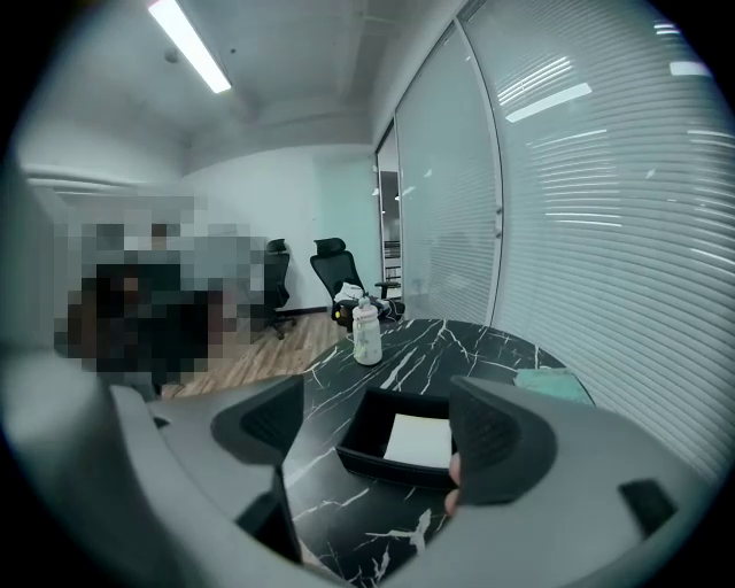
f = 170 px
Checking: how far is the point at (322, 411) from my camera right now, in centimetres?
33.8 cm
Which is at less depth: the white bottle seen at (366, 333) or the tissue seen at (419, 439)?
The tissue
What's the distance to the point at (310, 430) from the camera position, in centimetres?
29.2 cm
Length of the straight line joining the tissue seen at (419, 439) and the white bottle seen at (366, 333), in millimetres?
282 mm
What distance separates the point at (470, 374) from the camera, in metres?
0.406 m
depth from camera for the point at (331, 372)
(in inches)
18.4 in
